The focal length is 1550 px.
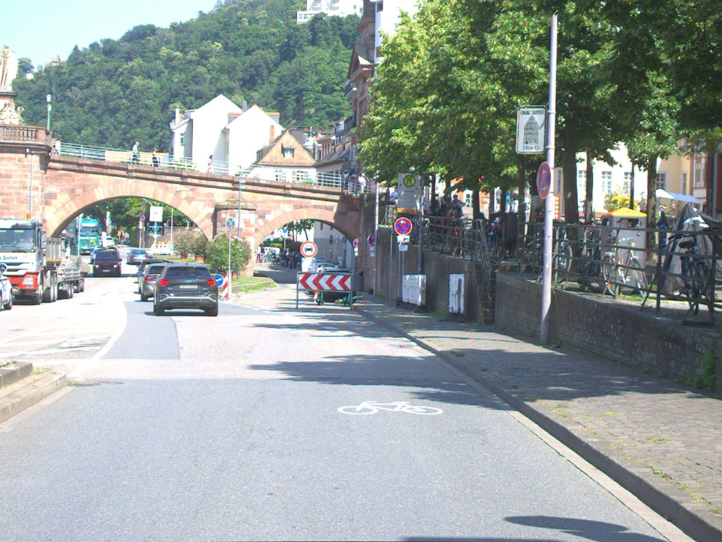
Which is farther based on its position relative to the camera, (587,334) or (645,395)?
(587,334)

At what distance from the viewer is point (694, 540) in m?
8.34

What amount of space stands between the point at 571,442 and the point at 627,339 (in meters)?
8.12

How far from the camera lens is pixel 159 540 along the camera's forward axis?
8.10 meters

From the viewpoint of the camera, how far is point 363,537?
322 inches

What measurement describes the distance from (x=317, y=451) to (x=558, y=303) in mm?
13940

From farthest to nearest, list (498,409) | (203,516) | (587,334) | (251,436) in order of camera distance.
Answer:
(587,334), (498,409), (251,436), (203,516)

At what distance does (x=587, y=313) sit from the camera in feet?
77.7

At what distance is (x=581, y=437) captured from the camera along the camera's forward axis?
40.6 feet

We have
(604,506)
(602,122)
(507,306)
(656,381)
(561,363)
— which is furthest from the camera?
(507,306)

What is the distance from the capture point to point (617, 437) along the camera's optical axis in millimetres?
12182

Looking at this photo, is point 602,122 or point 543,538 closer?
point 543,538

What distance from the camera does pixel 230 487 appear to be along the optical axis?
9.84 m

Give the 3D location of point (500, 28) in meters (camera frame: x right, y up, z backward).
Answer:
(2.78, 4.80, -30.92)

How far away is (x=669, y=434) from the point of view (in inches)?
485

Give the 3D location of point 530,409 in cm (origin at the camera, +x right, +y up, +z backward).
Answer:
(169, -138, -1551)

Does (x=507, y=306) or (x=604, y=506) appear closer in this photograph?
(x=604, y=506)

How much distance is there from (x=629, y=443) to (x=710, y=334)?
5.43 metres

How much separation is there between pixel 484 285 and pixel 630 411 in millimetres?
22909

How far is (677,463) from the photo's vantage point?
10540 millimetres

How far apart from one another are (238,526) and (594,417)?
233 inches

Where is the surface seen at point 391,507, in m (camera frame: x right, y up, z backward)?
(0.18, -1.39, -9.20)

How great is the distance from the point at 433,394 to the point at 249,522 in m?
8.63
